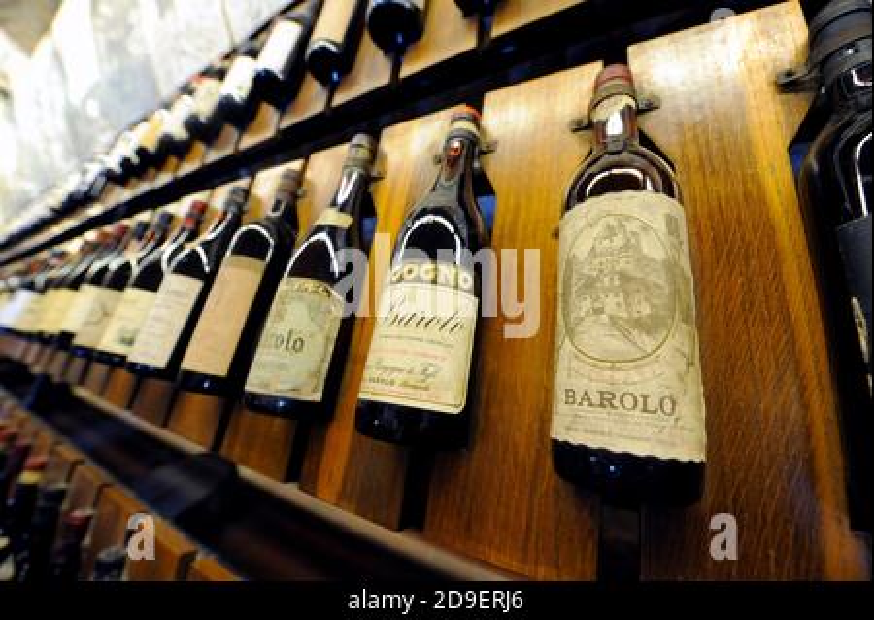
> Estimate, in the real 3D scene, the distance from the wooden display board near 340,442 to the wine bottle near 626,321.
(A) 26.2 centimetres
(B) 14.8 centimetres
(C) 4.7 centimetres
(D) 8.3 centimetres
A
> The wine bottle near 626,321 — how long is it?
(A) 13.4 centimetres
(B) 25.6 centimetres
B
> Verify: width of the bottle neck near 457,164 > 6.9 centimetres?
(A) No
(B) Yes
A
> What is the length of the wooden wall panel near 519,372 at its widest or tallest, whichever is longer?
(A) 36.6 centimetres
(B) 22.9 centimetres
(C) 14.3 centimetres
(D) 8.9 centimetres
A
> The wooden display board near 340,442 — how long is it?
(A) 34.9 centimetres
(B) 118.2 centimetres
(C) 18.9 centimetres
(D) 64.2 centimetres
A
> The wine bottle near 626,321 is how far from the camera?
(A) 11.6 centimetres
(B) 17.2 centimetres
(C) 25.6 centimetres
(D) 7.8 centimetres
C
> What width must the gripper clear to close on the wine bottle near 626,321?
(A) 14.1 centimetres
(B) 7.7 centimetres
B
